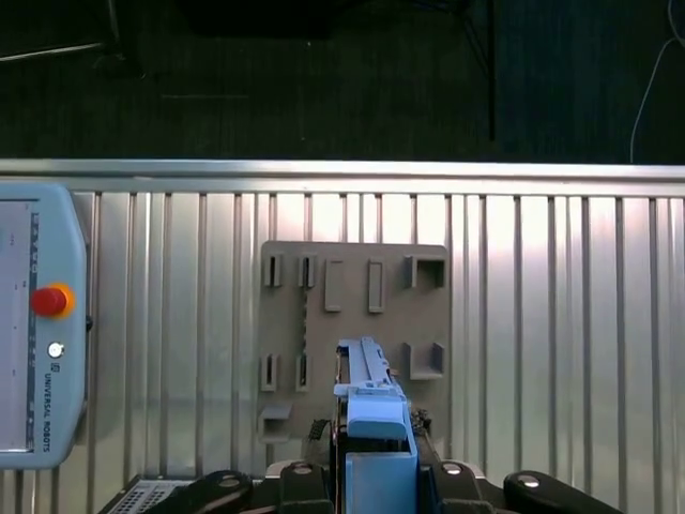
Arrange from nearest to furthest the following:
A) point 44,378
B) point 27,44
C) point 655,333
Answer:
point 44,378 < point 655,333 < point 27,44

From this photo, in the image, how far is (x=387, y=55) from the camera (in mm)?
1309

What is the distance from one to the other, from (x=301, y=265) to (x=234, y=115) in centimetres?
100.1

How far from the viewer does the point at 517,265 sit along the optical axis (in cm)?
48.2

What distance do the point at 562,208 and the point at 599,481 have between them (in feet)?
1.023

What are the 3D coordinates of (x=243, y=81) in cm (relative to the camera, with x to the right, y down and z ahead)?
(-30.0, -55.6, 129.7)

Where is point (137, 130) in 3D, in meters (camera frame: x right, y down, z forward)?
(-0.622, -0.406, 1.287)

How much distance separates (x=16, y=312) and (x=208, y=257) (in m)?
0.200

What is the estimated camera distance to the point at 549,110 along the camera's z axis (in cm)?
132.3

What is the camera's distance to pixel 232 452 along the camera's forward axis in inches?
18.40

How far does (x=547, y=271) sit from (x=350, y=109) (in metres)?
0.969

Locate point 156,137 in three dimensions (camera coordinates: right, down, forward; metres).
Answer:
(-0.562, -0.382, 1.287)

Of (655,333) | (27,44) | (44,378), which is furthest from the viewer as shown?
(27,44)

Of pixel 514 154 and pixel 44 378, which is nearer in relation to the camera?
pixel 44 378

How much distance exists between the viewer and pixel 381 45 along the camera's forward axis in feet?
4.295

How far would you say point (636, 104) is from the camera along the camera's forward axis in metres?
1.342

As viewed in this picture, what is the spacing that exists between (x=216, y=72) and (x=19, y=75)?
23.72 inches

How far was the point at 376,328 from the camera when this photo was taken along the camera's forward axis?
466 mm

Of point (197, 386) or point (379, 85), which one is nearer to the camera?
point (197, 386)

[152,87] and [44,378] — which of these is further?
[152,87]

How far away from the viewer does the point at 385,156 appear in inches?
50.93

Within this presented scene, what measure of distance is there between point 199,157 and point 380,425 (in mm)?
1290

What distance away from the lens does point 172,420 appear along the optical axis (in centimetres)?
46.8
